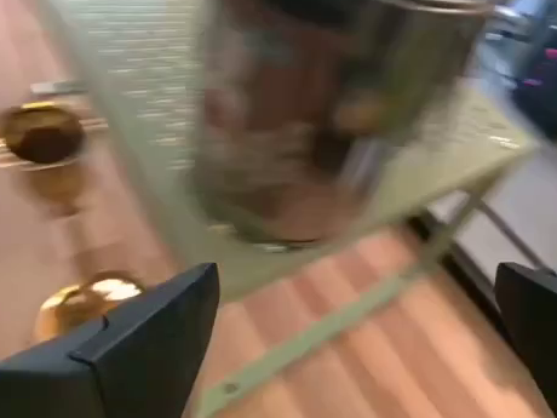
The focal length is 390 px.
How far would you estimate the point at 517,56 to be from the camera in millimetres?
2824

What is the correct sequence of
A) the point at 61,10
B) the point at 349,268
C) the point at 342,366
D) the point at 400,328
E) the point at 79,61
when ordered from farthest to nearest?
1. the point at 349,268
2. the point at 400,328
3. the point at 342,366
4. the point at 61,10
5. the point at 79,61

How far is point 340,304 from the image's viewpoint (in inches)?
12.04

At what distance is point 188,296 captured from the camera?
0.089 metres

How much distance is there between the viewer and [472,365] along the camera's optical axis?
0.294 m

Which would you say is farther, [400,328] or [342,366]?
[400,328]

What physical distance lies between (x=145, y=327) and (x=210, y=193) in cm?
7.8

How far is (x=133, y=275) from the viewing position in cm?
28.8

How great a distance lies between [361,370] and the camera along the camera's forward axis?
10.84 inches

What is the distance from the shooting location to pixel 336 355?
279mm

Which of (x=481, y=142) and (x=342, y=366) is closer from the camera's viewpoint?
(x=481, y=142)

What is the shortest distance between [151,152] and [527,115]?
2900mm

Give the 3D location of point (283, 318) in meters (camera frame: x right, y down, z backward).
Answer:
(0.005, 0.080, -0.289)

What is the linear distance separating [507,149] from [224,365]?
0.224 meters

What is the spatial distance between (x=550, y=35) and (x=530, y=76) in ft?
0.854

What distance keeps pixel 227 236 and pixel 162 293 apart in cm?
5.5

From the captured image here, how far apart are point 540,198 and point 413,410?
207.7 cm

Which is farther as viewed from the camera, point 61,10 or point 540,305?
point 61,10

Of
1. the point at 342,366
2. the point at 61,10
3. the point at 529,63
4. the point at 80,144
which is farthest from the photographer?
the point at 529,63

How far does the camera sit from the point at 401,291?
32.2 cm

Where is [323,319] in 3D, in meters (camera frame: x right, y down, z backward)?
(0.035, 0.083, -0.295)

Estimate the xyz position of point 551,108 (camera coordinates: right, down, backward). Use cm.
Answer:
(172.5, -63.9, -227.1)

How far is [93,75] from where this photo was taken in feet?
0.586
